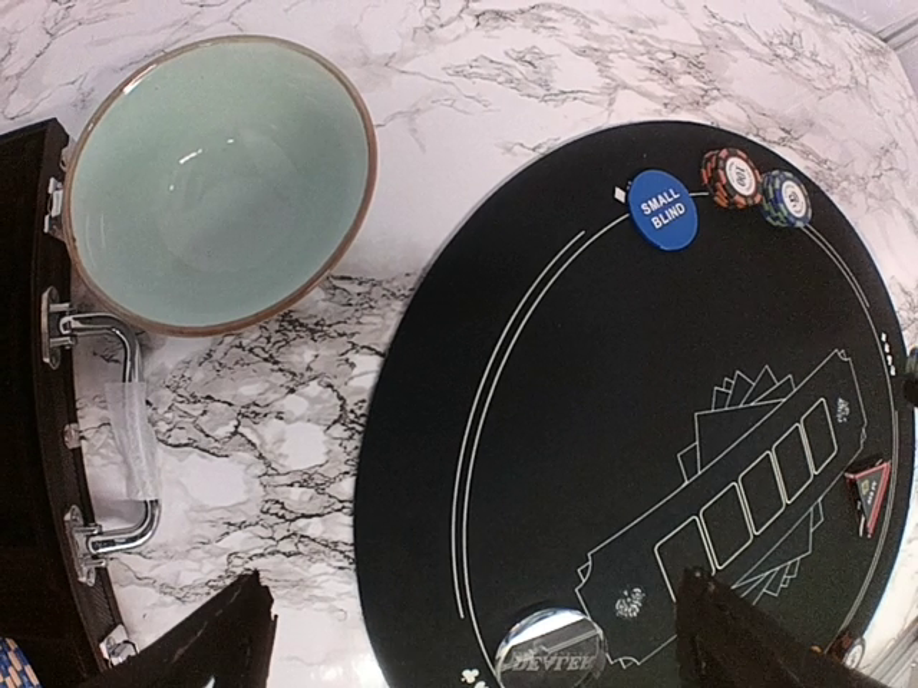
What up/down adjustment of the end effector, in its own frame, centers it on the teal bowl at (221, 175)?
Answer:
3.2 inches up.
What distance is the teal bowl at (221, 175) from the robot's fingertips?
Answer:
7.3 inches.
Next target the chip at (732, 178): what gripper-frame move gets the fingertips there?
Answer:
6.4 inches right, 3.1 inches up, 8.6 inches forward.
